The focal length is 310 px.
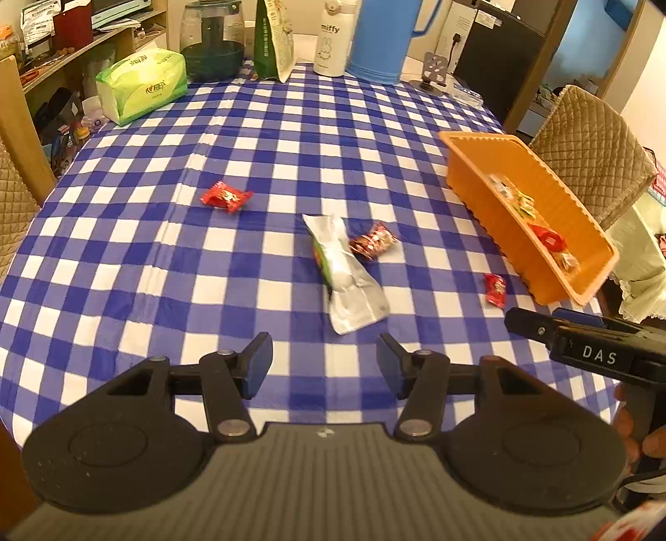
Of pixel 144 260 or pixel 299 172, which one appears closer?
pixel 144 260

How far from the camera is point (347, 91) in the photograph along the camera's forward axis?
52.6cm

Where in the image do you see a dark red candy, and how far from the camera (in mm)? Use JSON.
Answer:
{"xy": [371, 241], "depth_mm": 295}

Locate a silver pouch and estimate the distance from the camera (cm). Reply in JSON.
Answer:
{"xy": [347, 274], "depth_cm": 26.3}

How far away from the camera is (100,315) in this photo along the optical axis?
0.712ft

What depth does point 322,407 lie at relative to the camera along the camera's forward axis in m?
0.214

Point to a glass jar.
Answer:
[214, 39]

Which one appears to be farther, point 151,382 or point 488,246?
point 488,246

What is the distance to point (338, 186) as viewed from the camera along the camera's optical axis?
0.356 m

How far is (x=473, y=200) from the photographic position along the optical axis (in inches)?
14.27

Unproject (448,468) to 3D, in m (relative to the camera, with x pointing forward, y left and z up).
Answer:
(0.047, -0.024, -0.039)

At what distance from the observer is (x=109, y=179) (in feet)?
1.015

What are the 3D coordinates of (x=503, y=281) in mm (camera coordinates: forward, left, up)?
(294, -191, -19)

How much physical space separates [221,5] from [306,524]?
24.33 inches

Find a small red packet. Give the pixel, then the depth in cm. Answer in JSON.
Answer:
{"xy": [496, 289], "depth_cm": 28.9}

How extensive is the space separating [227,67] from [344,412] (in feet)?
1.896

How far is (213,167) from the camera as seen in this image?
1.126 ft

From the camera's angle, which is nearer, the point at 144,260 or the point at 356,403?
the point at 356,403

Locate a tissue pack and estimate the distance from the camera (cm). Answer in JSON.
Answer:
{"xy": [141, 85], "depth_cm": 35.5}

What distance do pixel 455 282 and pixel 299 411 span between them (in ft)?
0.664

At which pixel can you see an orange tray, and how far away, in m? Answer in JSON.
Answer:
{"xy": [490, 195], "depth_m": 0.325}

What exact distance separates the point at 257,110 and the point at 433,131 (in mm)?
305

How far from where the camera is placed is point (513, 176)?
0.450 meters
